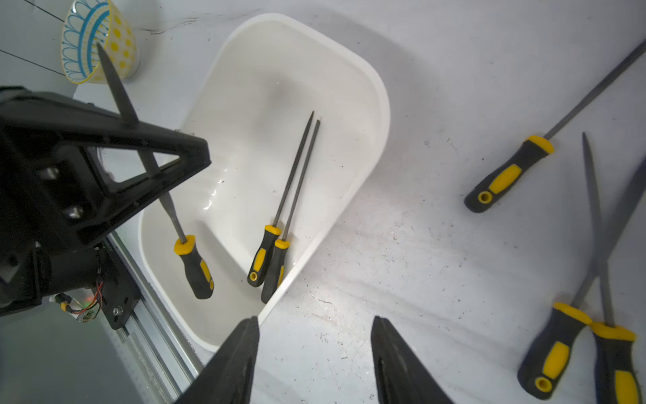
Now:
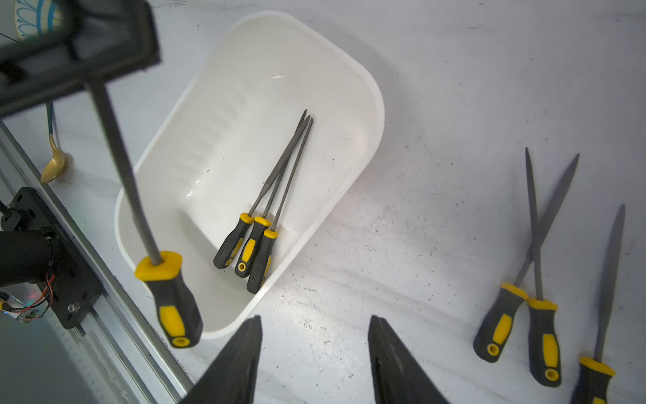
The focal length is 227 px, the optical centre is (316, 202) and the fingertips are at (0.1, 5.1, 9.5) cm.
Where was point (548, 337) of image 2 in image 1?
[623, 375]
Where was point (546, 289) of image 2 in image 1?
[619, 313]
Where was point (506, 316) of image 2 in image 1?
[561, 344]
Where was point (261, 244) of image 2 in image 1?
[272, 254]
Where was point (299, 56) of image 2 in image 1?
[300, 57]
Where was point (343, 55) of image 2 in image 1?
[340, 50]
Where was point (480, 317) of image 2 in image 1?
[526, 343]
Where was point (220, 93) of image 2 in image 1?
[226, 105]
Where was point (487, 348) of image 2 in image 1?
[535, 381]
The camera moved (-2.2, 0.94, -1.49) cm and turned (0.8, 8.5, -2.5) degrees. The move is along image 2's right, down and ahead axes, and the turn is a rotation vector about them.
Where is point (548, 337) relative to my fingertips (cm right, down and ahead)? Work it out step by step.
In image 1: (623, 375)
Lens distortion: small
With the camera's turn undone = (623, 375) rotated by (-0.8, -8.5, 2.5) degrees = (539, 363)
Disparity in y = 363 − 337 = 26 px
Pixels from centre = 363 − 202 = 161 px
Depth = (focal length × move down − pixels from centre × move ahead) / disparity = (227 × 0.94 − 161 × (-1.49)) / 26 = (213.38 − (-239.89)) / 26 = 453.27 / 26 = 17.4 cm
Right of the camera ≈ 17.9 cm
Down from the camera ≈ 9.8 cm
Offset = (right, down, depth) − fingertips = (17.9, 9.8, 17.4) − (0.1, 5.1, 9.5) = (17.8, 4.7, 7.9) cm
Between the fingers? no
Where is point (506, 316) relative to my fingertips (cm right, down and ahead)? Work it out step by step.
In image 1: (561, 344)
Lens distortion: small
With the camera's turn undone = (561, 344) rotated by (-0.8, -8.5, 2.5) degrees = (494, 338)
Disparity in y = 338 − 316 = 22 px
Pixels from centre = 338 − 202 = 136 px
Depth = (focal length × move down − pixels from centre × move ahead) / disparity = (227 × 0.94 − 136 × (-1.49)) / 22 = (213.38 − (-202.64)) / 22 = 416.02 / 22 = 18.9 cm
Right of the camera ≈ 15.9 cm
Down from the camera ≈ 8.9 cm
Offset = (right, down, depth) − fingertips = (15.9, 8.9, 18.9) − (0.1, 5.1, 9.5) = (15.8, 3.8, 9.4) cm
Between the fingers? no
